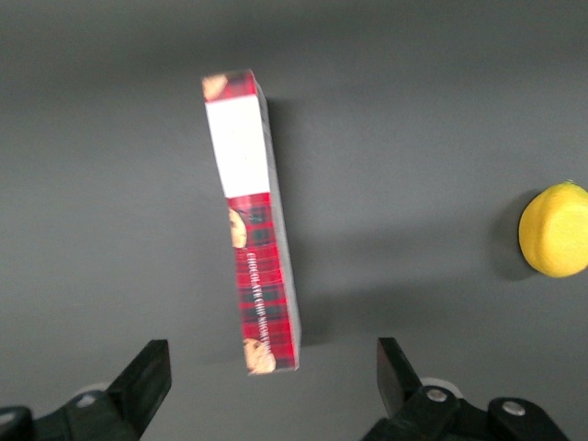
After a horizontal flip (left swapped with right), which half of the image would the lemon be in, left or right?
(A) right
(B) left
=> (B)
Suppose the picture is rotated 360 degrees. Which side of the gripper would the lemon then be on, left or right?
(A) right
(B) left
=> (A)
